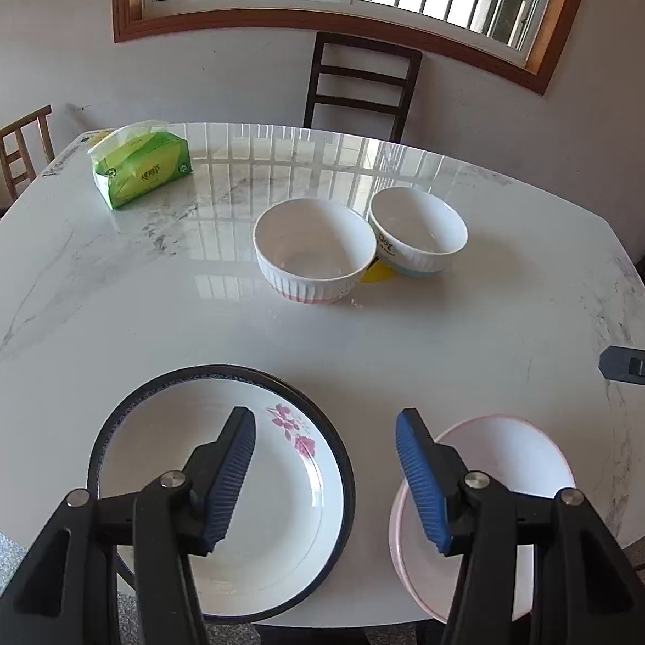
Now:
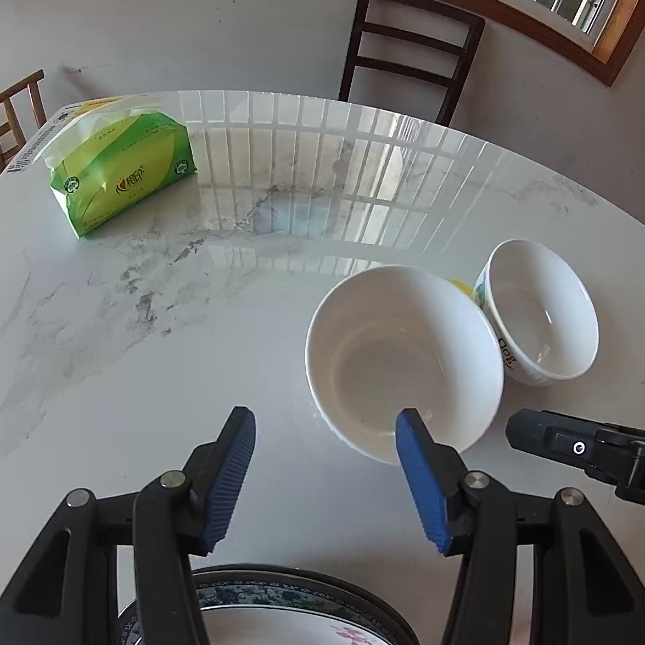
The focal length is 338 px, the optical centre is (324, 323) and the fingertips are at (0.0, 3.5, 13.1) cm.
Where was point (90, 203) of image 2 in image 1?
[124, 184]
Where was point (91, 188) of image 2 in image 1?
[125, 175]
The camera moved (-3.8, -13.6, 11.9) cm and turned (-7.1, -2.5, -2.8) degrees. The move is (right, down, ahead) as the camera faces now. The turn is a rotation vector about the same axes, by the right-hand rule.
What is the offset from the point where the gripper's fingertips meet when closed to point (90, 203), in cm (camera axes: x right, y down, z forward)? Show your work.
Match in image 1: (124, 184)
Lens distortion: too large to triangulate
Depth by eye: about 22.4 cm
Right of the camera: about -20.0 cm
Down from the camera: about -10.2 cm
Offset = (right, down, depth) - fingertips = (-20.0, -10.2, 22.4) - (0.0, 3.5, 13.1) = (-20.0, -13.7, 9.3) cm
If I closed now, would that point be between the fingertips? no
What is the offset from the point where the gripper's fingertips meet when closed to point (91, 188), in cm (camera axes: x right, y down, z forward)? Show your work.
Match in image 1: (125, 175)
Lens distortion: too large to triangulate
Depth by eye: about 22.1 cm
Right of the camera: about -19.9 cm
Down from the camera: about -11.5 cm
Offset = (right, down, depth) - fingertips = (-19.9, -11.5, 22.1) - (0.0, 3.5, 13.1) = (-19.9, -15.0, 9.0) cm
If I closed now, would that point be between the fingertips? no
